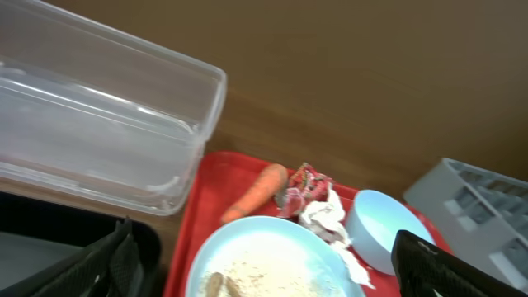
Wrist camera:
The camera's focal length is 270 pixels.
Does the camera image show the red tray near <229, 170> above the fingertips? yes
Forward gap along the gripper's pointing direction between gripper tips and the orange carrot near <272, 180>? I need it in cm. approx. 23.0 centimetres
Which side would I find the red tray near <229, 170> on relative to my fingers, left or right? left
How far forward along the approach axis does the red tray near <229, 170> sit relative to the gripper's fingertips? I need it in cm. approx. 26.2 centimetres
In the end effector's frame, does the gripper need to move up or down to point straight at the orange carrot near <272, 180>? down
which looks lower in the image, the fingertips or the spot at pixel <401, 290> the spot at pixel <401, 290>
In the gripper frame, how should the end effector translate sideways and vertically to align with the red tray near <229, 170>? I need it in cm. left 5.0 centimetres / down 12.5 centimetres
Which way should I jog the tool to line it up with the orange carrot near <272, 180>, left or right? right
